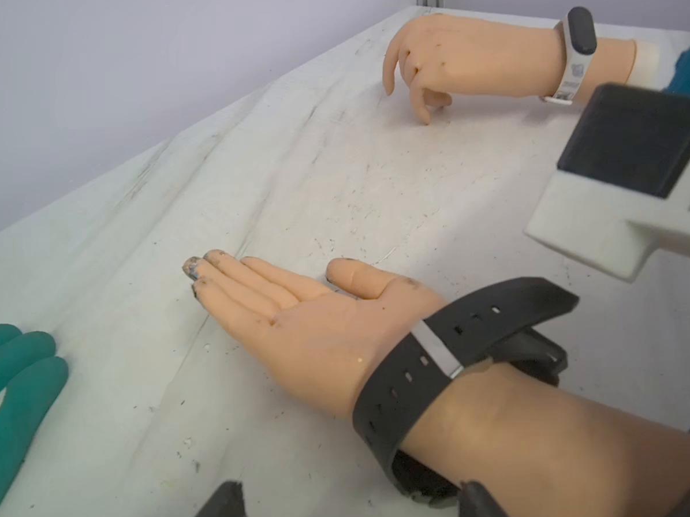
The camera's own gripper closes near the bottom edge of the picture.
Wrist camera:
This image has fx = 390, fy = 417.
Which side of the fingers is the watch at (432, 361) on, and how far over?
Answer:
I'd say 2.5 cm to the right.
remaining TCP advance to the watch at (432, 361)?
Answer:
Estimated 3.9 cm.
